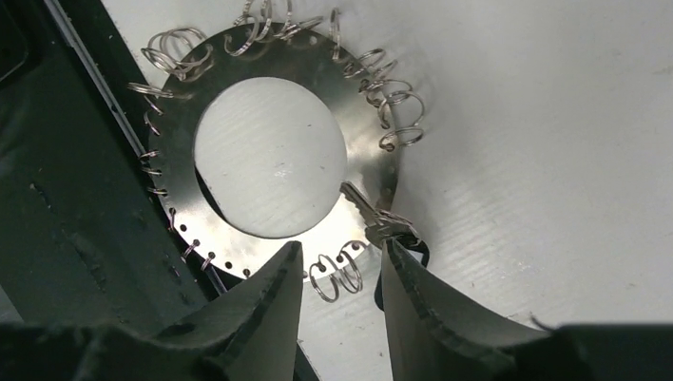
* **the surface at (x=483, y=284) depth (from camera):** 21.3 centimetres
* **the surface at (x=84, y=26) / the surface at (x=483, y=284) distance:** 26.1 centimetres
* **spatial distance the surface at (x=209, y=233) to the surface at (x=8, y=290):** 15.2 centimetres
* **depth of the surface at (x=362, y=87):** 20.7 centimetres
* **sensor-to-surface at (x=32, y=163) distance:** 25.0 centimetres
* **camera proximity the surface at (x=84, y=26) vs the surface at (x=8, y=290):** The surface at (x=84, y=26)
